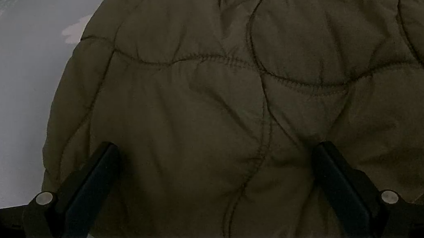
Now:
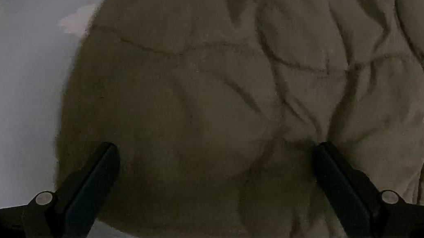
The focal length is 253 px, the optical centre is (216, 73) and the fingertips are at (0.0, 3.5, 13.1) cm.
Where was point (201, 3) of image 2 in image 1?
[192, 11]
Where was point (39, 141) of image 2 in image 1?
[35, 147]
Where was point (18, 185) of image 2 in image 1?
[14, 189]
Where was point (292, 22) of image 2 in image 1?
[285, 30]
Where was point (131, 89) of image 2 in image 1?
[117, 100]
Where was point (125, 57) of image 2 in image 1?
[114, 67]
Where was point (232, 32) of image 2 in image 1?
[221, 42]
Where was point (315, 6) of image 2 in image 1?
[310, 12]
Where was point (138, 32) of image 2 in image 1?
[127, 41]
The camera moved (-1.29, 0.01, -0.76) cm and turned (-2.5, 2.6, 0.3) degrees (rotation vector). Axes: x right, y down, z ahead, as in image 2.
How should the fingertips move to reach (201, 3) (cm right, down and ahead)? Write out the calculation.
Same point in image 1: (192, 11)
Lens distortion: small
Without the rotation = (192, 11) rotated by (2.5, -2.6, -0.3) degrees = (180, -1)
Parallax in x = 180 - 201 = -21 px
Pixels from centre = 180 - 216 = -36 px
Depth = (focal length * move right - pixels from centre * move ahead) / parallax = (253 * (-1.29) - (-36) * (-0.76)) / (-21) = (-326.37 - 27.36) / (-21) = -353.73 / (-21) = 16.8 cm
Right of the camera ~ -1.0 cm
Down from the camera ~ -4.8 cm
From the fingertips = (right, down, depth) - fingertips = (-1.0, -4.8, 16.8) - (0.0, 3.5, 13.1) = (-1.0, -8.3, 3.7) cm
Would closing now pinch that exact spot? no
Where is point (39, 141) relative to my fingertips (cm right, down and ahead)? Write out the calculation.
Same point in image 1: (35, 147)
Lens distortion: too large to triangulate
Estimated depth ~ 21.1 cm
Right of the camera ~ -18.5 cm
Down from the camera ~ 7.1 cm
From the fingertips = (right, down, depth) - fingertips = (-18.5, 7.1, 21.1) - (0.0, 3.5, 13.1) = (-18.5, 3.6, 8.0) cm
Would closing now pinch that exact spot? no
